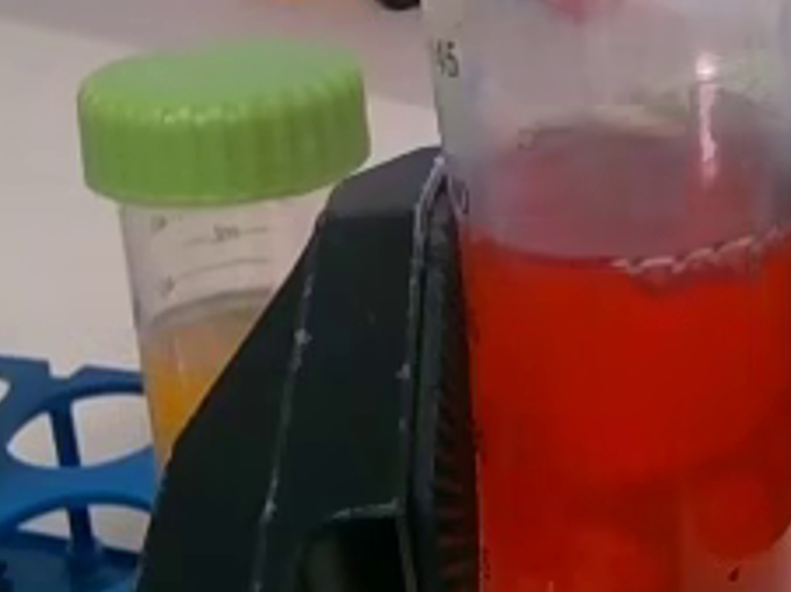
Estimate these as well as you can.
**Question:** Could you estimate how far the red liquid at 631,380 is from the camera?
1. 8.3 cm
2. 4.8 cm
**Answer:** 1

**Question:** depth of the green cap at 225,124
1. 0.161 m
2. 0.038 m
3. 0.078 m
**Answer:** 1

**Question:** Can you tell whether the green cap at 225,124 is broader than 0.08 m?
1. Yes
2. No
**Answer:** 2

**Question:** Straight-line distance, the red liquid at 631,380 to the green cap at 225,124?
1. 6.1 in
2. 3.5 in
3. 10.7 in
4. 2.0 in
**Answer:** 2

